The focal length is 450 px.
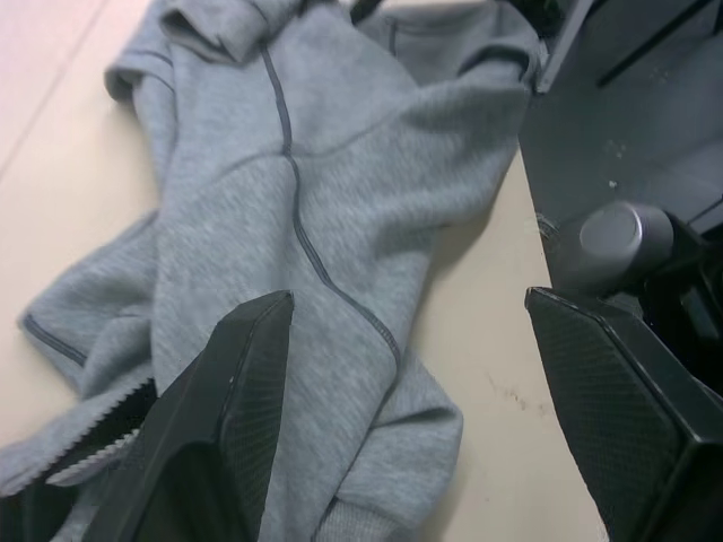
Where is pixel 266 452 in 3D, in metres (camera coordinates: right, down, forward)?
(-0.016, 0.031, 0.077)

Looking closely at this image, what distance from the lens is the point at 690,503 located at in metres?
0.059

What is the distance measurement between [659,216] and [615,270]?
69mm

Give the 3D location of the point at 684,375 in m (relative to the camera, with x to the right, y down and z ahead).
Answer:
(0.048, 0.015, 0.065)

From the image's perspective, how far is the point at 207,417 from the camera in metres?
0.060

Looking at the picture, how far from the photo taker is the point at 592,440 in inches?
3.00

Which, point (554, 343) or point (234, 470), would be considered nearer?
point (234, 470)

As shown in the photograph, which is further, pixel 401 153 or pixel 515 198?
pixel 515 198

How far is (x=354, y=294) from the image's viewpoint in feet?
0.585

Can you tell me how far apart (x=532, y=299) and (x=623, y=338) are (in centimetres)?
3.0

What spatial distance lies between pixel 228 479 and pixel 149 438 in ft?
0.039

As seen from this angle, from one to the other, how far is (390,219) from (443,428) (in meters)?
0.089

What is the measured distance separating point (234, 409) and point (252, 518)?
0.067ft

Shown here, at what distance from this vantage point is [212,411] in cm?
6.1

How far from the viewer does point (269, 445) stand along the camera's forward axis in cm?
7.9

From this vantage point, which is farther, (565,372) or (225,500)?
(565,372)

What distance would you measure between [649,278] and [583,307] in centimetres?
44.5

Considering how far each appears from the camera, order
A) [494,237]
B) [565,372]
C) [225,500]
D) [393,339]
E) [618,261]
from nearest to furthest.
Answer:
[225,500], [565,372], [393,339], [494,237], [618,261]

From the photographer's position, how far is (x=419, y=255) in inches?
8.08

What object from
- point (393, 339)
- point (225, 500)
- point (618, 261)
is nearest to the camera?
point (225, 500)

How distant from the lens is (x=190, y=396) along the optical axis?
6.4 centimetres

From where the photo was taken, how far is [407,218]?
0.197 metres

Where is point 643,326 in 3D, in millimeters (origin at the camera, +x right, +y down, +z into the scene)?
(48, 9, 75)
